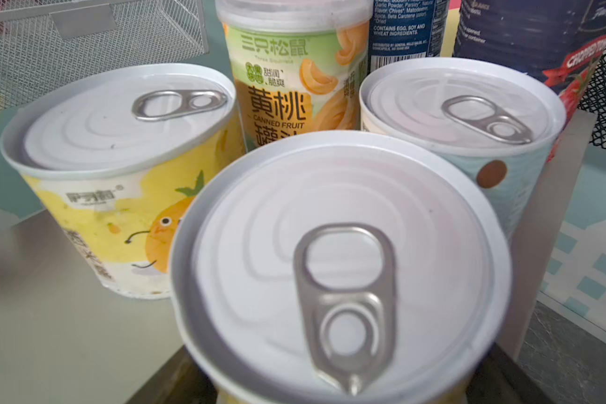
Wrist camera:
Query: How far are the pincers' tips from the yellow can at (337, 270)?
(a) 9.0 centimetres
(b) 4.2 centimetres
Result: b
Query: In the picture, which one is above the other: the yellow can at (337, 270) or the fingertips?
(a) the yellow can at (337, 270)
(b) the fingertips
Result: a
